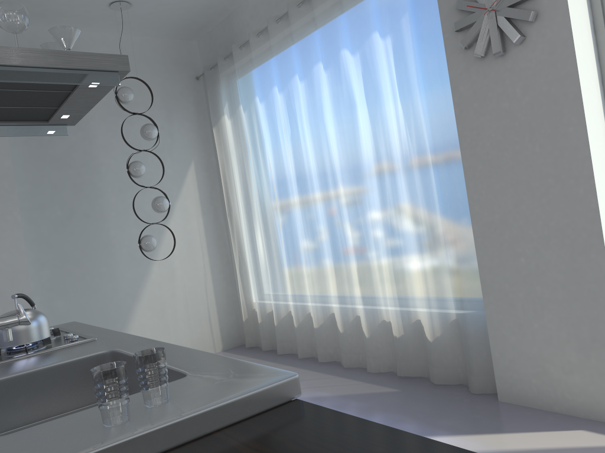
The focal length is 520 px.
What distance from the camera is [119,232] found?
5.26 metres

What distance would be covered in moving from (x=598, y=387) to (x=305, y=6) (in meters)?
3.47

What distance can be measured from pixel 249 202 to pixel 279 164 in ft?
2.30

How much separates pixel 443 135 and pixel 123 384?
2.76 meters

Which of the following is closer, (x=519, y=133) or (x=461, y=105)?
(x=519, y=133)

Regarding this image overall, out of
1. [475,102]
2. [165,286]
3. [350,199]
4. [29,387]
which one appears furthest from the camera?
[165,286]

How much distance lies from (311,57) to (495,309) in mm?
2497

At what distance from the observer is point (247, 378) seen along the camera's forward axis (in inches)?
50.1

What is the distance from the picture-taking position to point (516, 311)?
3.05 metres

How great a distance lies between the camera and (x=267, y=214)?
513cm

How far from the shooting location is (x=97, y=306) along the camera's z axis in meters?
5.07

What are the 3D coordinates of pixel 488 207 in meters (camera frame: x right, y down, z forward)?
(1.11, -0.11, 3.11)

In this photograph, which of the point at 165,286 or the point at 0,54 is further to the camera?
the point at 165,286

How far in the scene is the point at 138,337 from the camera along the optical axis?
2.11 metres

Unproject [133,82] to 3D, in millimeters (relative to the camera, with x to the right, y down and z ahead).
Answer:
(-1767, -1513, 5488)

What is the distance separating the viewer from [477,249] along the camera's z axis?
3209 millimetres

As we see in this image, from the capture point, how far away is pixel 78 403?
1888 millimetres

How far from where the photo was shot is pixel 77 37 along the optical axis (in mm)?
2348

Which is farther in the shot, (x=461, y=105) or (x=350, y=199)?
(x=350, y=199)

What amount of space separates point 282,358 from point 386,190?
7.01 ft

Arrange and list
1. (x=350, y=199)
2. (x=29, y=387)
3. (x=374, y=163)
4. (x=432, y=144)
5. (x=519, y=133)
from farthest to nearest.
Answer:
(x=350, y=199), (x=374, y=163), (x=432, y=144), (x=519, y=133), (x=29, y=387)

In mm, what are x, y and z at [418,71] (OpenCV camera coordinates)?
(779, -1049, 3532)

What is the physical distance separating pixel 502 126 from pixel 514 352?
1.32 meters
